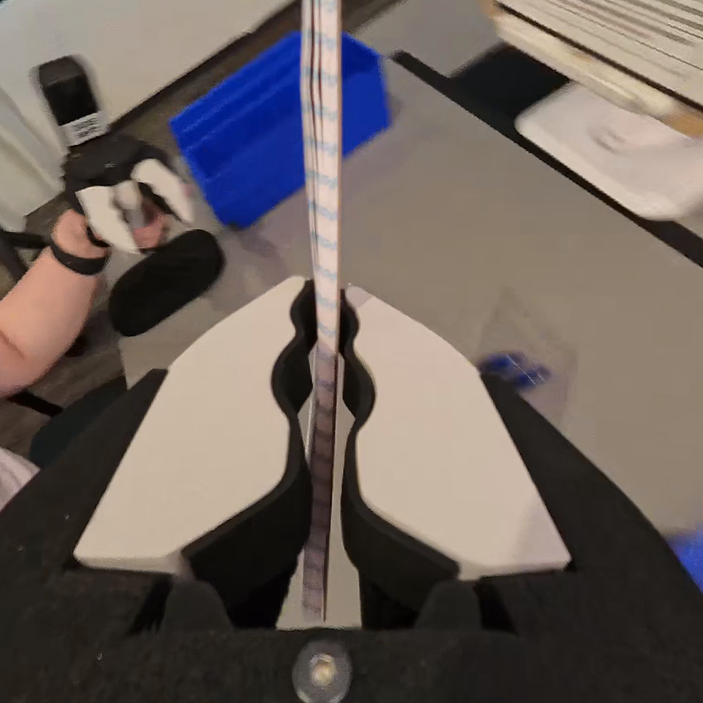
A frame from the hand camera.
Prompt: How far from the camera would you say the point at [433, 516] is? I need it in m.
Response: 0.070 meters

Prompt: How far from the camera would you say the point at [59, 583] is? I need it in m.
Response: 0.059 meters

Prompt: How far from the camera would you say the point at [282, 555] is? I need it in m.
Response: 0.077 meters

Prompt: How far from the camera would you say the point at [605, 0] is? I need it in m.
Response: 0.395 meters

Prompt: How far from the camera would you say the point at [168, 396] is? I need it in m.
Response: 0.086 meters

Prompt: How far from the camera would you say the point at [582, 214] is? I need it in m.
Response: 0.520 meters

